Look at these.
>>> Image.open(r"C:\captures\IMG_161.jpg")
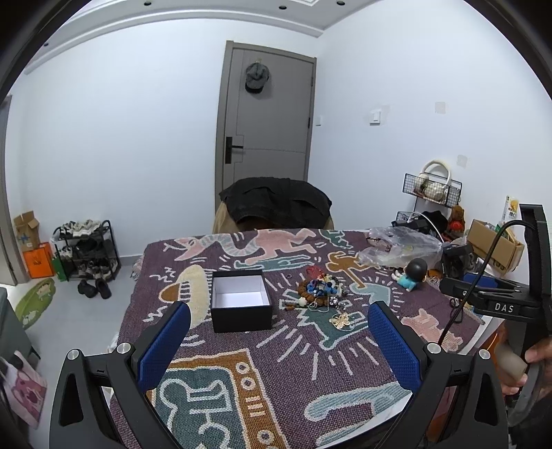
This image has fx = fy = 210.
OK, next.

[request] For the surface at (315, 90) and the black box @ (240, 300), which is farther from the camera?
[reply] the surface at (315, 90)
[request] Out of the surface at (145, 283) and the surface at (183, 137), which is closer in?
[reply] the surface at (145, 283)
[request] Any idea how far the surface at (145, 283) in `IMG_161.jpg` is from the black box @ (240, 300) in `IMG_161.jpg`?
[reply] ~24 cm
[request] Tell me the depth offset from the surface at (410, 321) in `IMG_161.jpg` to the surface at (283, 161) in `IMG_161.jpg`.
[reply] ~152 cm
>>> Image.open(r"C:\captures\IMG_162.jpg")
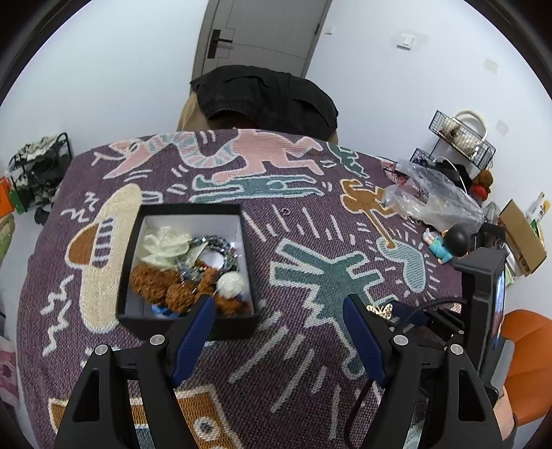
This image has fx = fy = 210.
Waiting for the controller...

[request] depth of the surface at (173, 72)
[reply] ~98 cm
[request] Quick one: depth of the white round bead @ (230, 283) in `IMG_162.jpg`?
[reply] ~13 cm
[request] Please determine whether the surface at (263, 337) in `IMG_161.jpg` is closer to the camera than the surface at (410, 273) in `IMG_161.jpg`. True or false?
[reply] true
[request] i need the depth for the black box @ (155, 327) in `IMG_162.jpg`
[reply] ~12 cm
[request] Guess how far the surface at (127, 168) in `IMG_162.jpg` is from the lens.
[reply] ~29 cm
